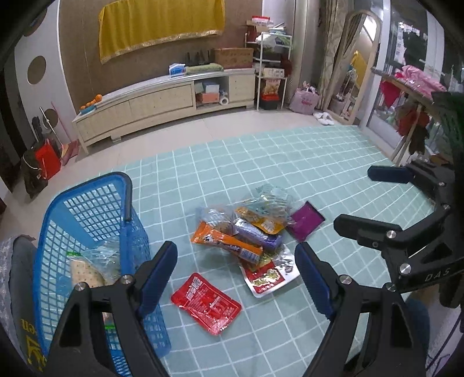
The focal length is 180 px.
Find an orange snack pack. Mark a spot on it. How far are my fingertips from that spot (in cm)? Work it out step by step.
Where the fingertips would meet: pixel (234, 241), depth ~ 13.1 cm
Orange snack pack: pixel (205, 235), depth ~ 24.7 cm
Ahead = object depth - fingertip depth = 24.7 - 13.1 = 11.6 cm
Right of the fingertips ~ -4.1 cm
Down from the fingertips ~ 2.2 cm
Distance = sqrt(ahead**2 + right**2 + down**2) = sqrt(11.6**2 + (-4.1)**2 + 2.2**2) = 12.5 cm
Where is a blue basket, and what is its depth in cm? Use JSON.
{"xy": [94, 211], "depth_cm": 22.3}
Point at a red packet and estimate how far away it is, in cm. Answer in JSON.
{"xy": [213, 309], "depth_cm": 20.6}
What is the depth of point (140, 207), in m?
0.32
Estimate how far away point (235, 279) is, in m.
0.24
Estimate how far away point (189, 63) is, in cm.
125.3
